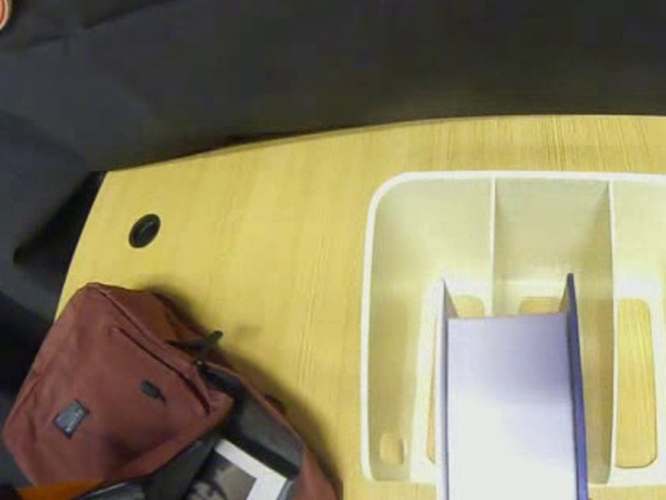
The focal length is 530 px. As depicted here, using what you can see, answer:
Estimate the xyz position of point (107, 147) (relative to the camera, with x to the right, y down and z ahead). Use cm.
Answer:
(-33.8, -16.9, 68.5)

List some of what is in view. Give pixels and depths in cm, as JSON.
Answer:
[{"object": "schoolbag", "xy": [112, 398], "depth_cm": 46.3}]

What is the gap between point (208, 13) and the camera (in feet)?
1.301

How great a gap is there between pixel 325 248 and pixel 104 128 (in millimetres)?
362

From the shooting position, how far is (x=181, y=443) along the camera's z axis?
411 millimetres

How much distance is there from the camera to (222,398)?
442 mm

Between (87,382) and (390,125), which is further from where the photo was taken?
(390,125)

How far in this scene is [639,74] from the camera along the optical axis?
1.280 feet

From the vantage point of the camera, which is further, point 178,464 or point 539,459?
point 178,464

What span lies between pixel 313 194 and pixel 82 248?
40.3 cm

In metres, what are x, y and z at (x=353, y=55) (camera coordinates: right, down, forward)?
(0.007, -0.202, 0.446)

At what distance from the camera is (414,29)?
39.6 centimetres

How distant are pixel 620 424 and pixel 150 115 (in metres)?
0.636

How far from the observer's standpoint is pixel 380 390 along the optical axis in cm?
36.4

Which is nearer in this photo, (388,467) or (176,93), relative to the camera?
(388,467)

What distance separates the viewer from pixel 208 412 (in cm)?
43.3

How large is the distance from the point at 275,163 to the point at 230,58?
21.9cm

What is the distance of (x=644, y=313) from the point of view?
16.35 inches
